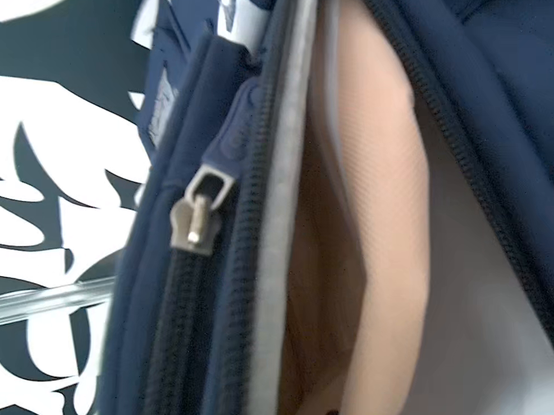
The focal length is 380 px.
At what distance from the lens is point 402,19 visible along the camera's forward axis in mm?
78

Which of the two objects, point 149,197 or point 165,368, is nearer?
point 165,368

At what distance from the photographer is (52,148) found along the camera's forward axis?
19.20 inches

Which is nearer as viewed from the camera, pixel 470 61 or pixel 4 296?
pixel 470 61

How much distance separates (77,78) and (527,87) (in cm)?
42.4

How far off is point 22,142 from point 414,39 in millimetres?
487

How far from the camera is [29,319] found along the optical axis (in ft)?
2.57

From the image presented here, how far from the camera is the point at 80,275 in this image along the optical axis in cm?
77.1

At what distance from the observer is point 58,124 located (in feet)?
1.51

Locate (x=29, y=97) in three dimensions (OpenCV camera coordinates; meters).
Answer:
(-0.229, -0.099, 0.423)

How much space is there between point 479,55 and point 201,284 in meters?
0.08

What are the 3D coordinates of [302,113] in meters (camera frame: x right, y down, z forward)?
(0.006, -0.019, 0.083)

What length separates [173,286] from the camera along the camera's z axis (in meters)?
0.09

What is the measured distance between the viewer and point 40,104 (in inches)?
17.02

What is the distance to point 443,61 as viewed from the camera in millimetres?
77

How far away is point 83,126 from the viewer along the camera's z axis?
0.47 m

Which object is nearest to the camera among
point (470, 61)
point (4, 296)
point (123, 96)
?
point (470, 61)

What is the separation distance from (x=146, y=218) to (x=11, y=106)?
0.40m

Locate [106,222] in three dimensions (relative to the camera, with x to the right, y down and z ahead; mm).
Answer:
(-250, 23, 650)

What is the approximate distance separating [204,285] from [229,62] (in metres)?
0.07

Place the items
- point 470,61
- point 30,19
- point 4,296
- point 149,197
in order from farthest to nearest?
point 4,296 > point 30,19 > point 149,197 > point 470,61

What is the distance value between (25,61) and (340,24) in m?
0.39

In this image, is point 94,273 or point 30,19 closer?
point 30,19
